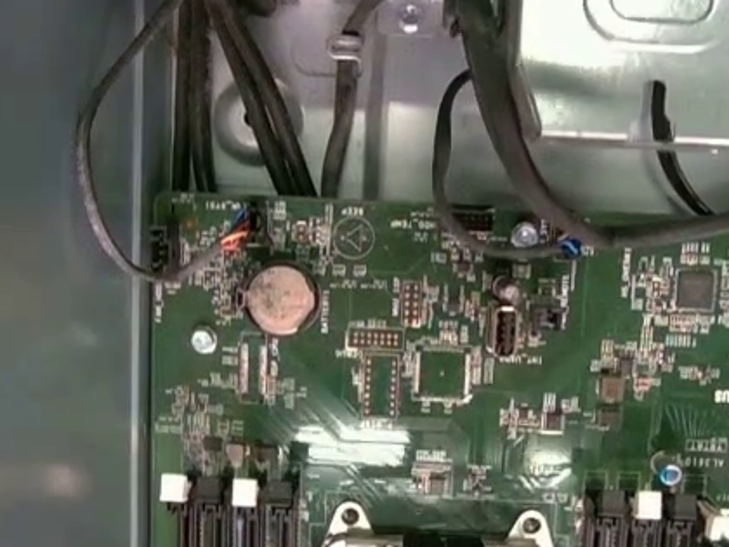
Comparing how far pixel (x=37, y=87) and pixel (x=644, y=52) are from the camera, the farther is pixel (x=37, y=87).
Comparing how far pixel (x=575, y=471) and pixel (x=13, y=294) are from the camera, the farther is pixel (x=575, y=471).
Pixel (x=403, y=216) has a depth from the camera of 204 mm.
Measured point to point, pixel (x=575, y=471) and pixel (x=247, y=327) are 109 mm apart.
The vector from pixel (x=403, y=216) to pixel (x=37, y=87) has a length of 100 mm.
In camera coordinates, pixel (x=304, y=306) has a depth of 201 mm.
